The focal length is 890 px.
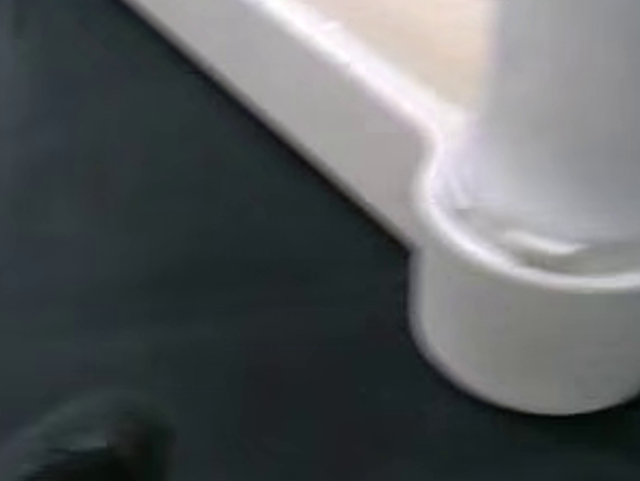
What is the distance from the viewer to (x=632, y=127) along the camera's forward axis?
0.139 meters

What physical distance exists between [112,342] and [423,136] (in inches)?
3.09

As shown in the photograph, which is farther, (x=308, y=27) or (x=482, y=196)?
(x=308, y=27)

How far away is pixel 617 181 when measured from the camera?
0.144 metres

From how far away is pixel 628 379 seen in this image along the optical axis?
0.155 metres

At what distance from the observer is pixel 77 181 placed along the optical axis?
0.786 feet

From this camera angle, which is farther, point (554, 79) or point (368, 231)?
point (368, 231)

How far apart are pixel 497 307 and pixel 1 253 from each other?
122 millimetres

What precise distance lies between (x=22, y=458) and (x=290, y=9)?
167 millimetres

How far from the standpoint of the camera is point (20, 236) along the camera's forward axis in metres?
0.222

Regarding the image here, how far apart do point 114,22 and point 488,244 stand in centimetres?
19.7

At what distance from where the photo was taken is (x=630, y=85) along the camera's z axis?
134 mm

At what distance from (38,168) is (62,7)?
0.330 feet

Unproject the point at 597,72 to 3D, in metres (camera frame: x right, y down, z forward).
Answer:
(0.042, -0.025, 0.133)

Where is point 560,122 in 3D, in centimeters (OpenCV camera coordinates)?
(3.8, -1.8, 14.1)

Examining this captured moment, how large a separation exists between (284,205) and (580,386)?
9.6 centimetres

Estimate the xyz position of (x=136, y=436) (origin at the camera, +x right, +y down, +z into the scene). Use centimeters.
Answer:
(-1.8, 2.0, 8.9)

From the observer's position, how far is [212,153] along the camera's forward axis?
0.247m

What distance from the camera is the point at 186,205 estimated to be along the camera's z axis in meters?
0.229

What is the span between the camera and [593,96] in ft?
0.447

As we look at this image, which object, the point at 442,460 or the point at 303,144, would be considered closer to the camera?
the point at 442,460
